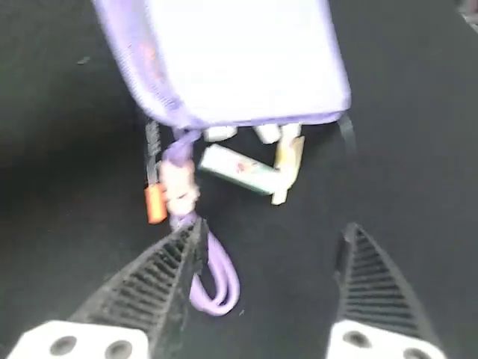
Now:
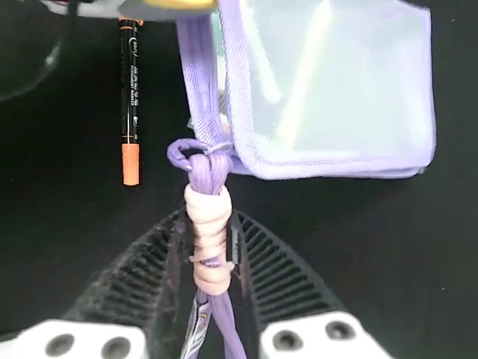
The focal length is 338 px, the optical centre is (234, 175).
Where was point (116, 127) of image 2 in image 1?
[139, 175]
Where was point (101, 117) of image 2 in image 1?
[126, 169]
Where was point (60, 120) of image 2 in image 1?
[92, 176]
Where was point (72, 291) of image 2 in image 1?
hidden
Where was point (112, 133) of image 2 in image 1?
[136, 181]
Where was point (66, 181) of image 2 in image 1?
[101, 227]
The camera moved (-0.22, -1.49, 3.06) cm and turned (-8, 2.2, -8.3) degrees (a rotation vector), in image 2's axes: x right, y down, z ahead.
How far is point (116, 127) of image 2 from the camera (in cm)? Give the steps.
Same point in image 1: (139, 175)
Lens distortion: small
Without the rotation = (139, 175) rotated by (8, -2.2, 8.3) degrees = (128, 112)
Disparity in y = 112 - 127 = -15 px
Pixels from centre = 112 - 175 = -63 px
Depth = (focal length · move down - pixels from centre · move ahead) / disparity = (338 · (-1.49) - (-63) · 3.06) / (-15) = (-503.62 - (-192.78)) / (-15) = -310.84 / (-15) = 20.7 cm
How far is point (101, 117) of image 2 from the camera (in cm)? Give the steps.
Same point in image 1: (126, 169)
Lens distortion: small
Without the rotation = (126, 169) rotated by (8, -2.2, 8.3) degrees = (115, 104)
Disparity in x = 115 - 101 = 14 px
Pixels from centre = 115 - 234 = -119 px
Depth = (focal length · move right - pixels from centre · move ahead) / disparity = (338 · (-0.22) - (-119) · 3.06) / 14 = (-74.36 - (-364.14)) / 14 = 289.78 / 14 = 20.7 cm
